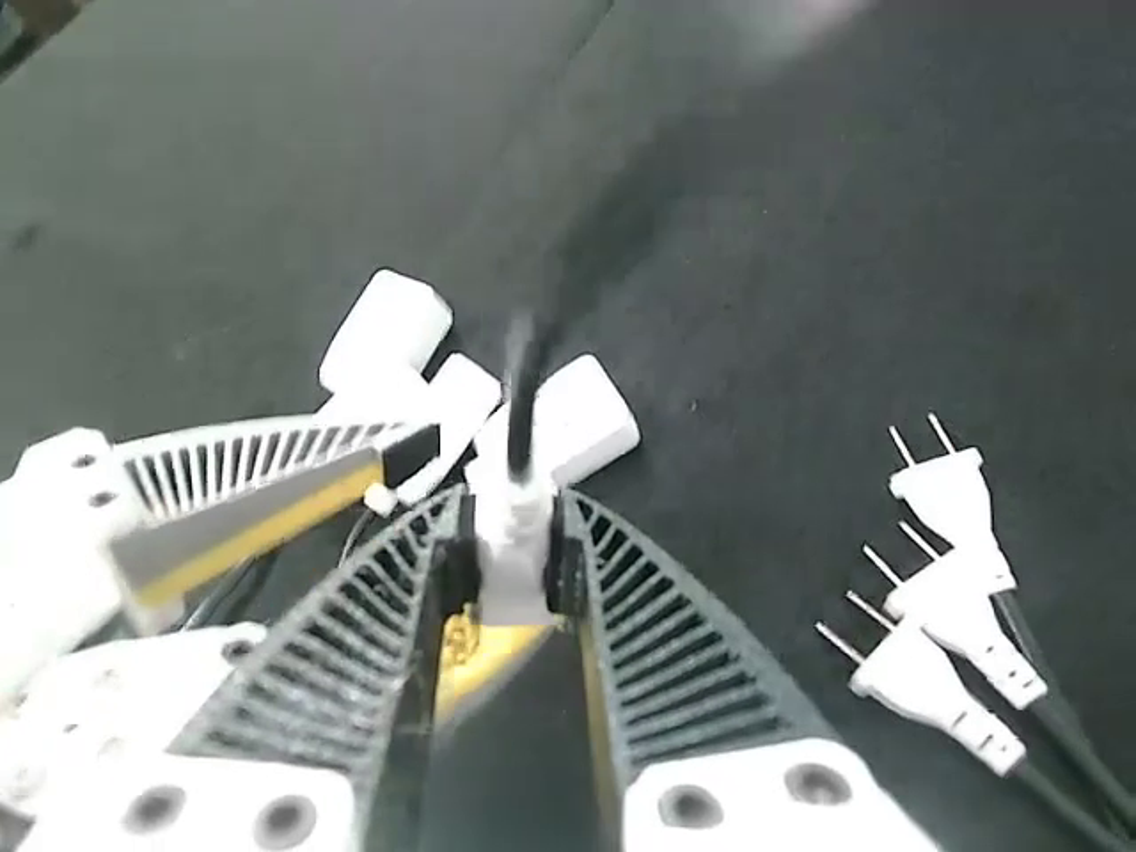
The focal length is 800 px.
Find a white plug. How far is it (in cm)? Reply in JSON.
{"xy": [945, 489], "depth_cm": 22.6}
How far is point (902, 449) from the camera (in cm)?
23.8
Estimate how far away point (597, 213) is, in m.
0.322
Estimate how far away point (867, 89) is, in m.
0.315
